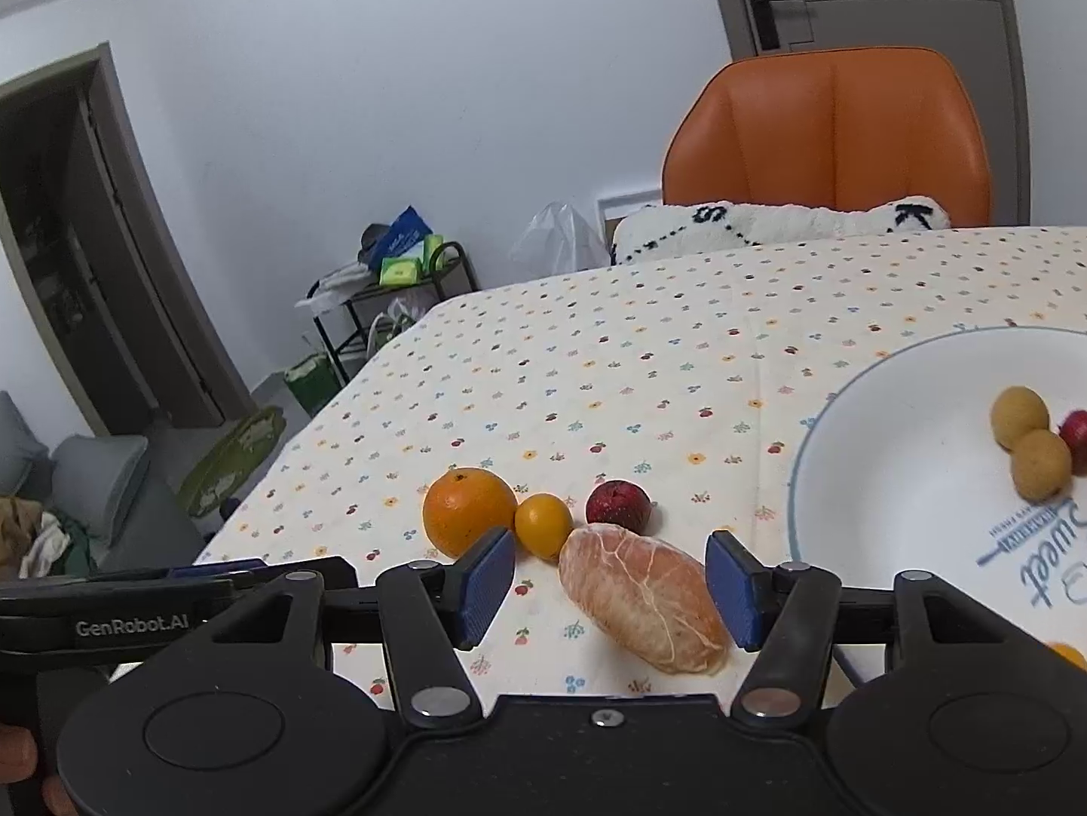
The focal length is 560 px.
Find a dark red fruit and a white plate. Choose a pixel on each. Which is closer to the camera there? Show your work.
Dark red fruit: pixel (622, 504), depth ≈ 21.8 cm
White plate: pixel (898, 473), depth ≈ 19.4 cm
Compare the depths: 19.4 < 21.8
Answer: white plate
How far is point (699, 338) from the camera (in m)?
0.348
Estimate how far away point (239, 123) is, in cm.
171.8
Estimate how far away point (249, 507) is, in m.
0.320
